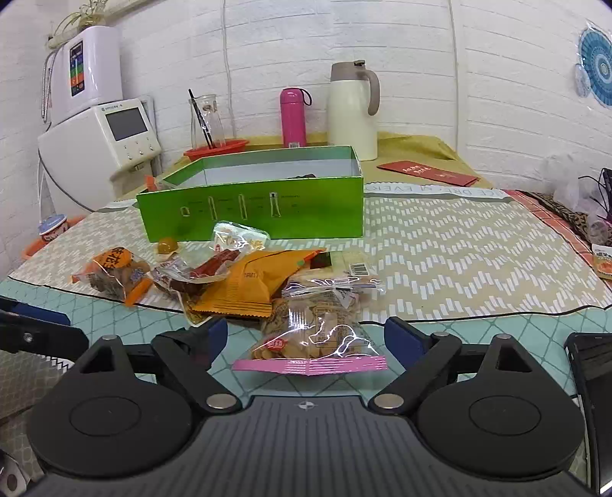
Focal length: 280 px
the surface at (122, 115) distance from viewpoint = 66.9 centimeters
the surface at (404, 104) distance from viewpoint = 69.2 centimeters
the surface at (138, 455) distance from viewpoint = 3.3 centimeters
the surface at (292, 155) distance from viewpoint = 47.0 centimeters
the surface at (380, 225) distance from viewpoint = 33.3 centimeters
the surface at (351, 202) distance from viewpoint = 29.0 centimeters
